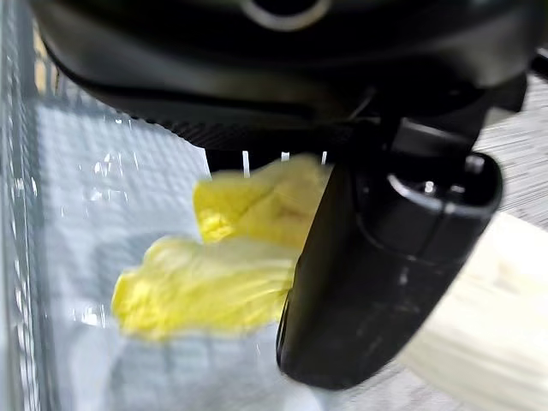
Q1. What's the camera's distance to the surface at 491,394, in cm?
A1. 9.8 cm

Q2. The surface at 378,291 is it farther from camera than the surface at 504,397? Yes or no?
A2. No

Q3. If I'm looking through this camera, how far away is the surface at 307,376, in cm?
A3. 9.1 cm

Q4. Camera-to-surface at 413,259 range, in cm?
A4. 5.4 cm

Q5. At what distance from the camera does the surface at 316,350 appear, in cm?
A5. 8.1 cm

